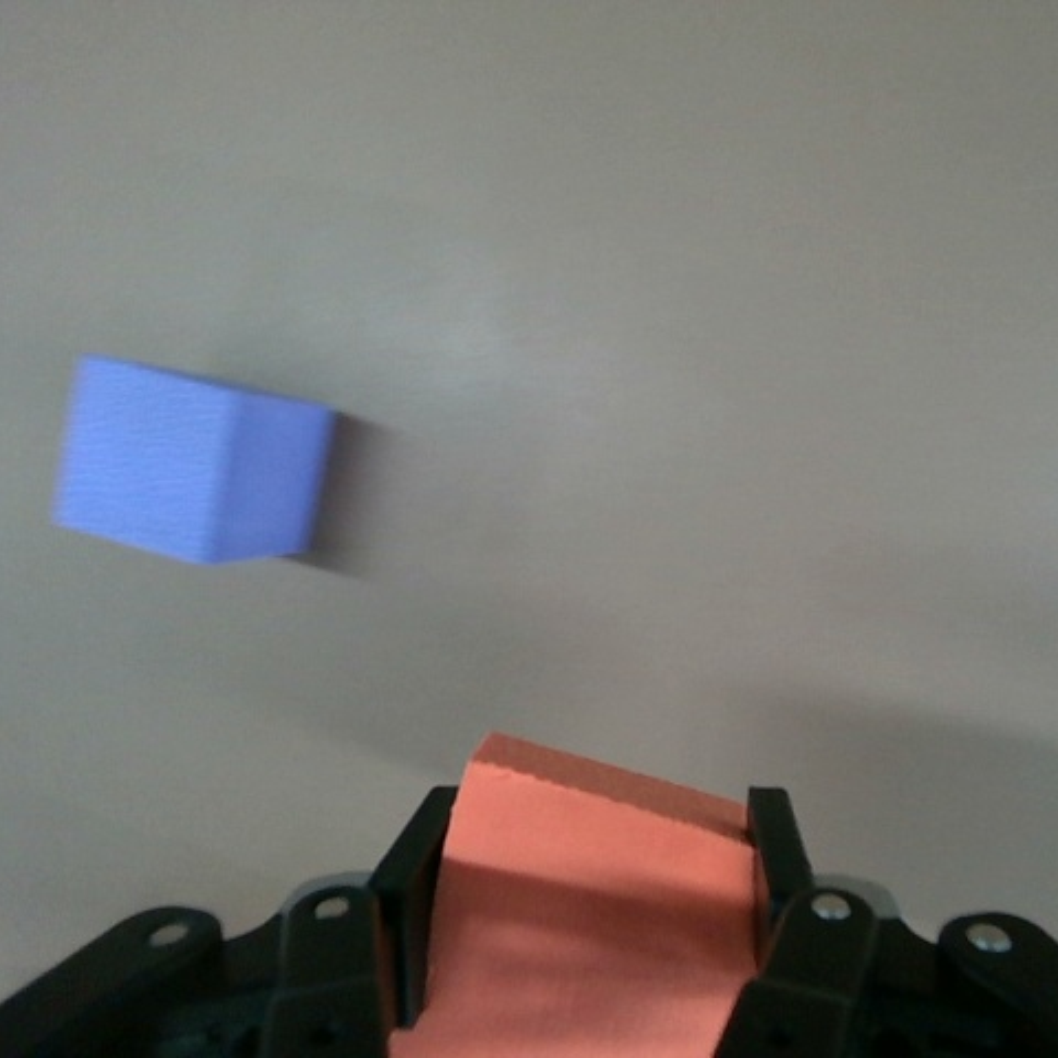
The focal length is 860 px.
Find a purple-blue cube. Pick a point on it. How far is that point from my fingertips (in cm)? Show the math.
Where the fingertips would meet: at (605, 861), depth ≈ 16.4 cm
Purple-blue cube: at (190, 468), depth ≈ 28.2 cm
Ahead = object depth - fingertip depth = 28.2 - 16.4 = 11.8 cm
Right of the fingertips ≈ -14.6 cm
Down from the fingertips ≈ -8.6 cm
Total distance = sqrt(ahead^2 + right^2 + down^2) = sqrt(11.8^2 + (-14.6)^2 + (-8.6)^2) = 20.6 cm
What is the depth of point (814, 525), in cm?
30.9
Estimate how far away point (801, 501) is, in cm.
30.9
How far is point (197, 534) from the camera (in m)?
0.284
